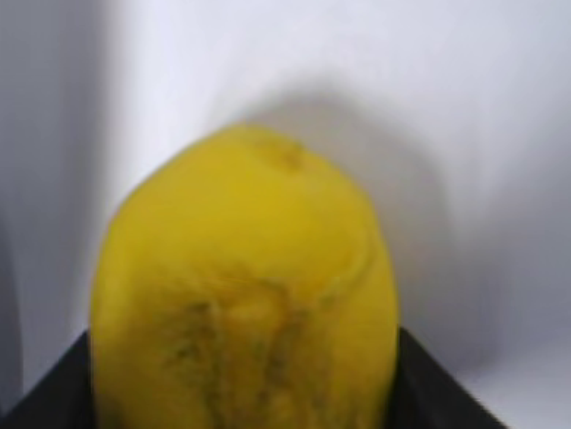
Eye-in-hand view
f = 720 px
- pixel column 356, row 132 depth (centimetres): 11.5
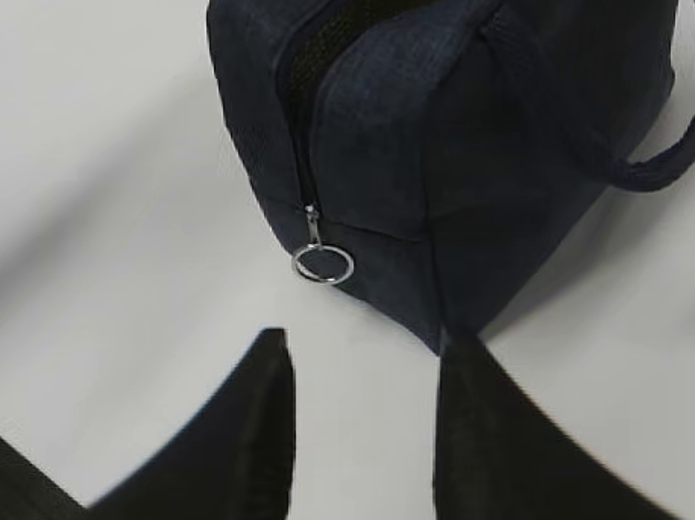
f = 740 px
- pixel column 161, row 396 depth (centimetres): 41.4
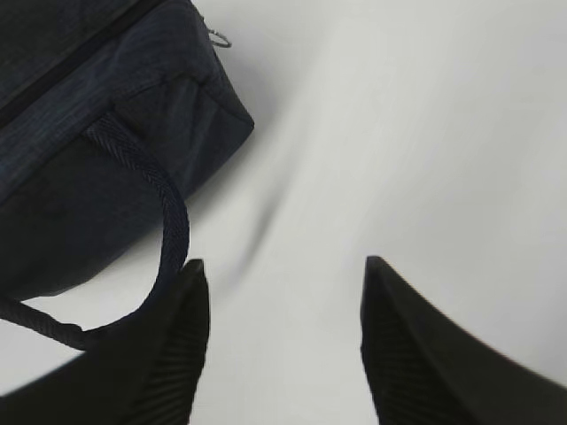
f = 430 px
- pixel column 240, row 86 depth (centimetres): 38.6
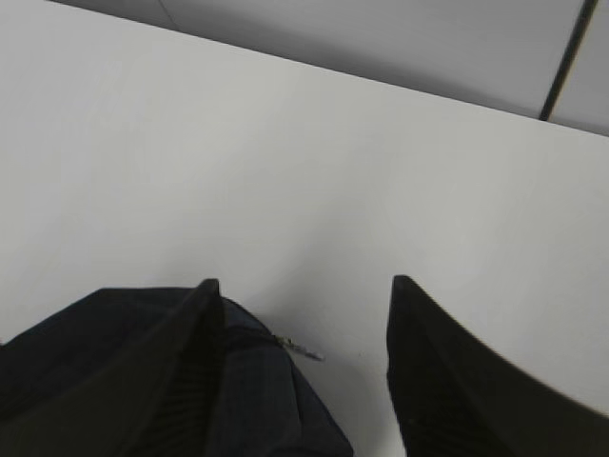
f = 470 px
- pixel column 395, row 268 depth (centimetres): 32.5
